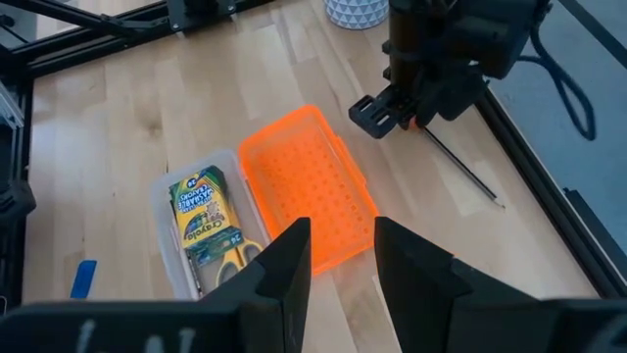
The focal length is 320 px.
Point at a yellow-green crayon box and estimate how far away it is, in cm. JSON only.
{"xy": [208, 224], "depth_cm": 40.8}
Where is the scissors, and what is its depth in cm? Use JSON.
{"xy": [240, 255], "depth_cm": 41.8}
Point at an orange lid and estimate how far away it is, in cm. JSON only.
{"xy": [301, 171], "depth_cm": 45.6}
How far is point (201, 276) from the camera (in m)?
0.419
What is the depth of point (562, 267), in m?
0.380
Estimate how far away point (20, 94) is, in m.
0.576
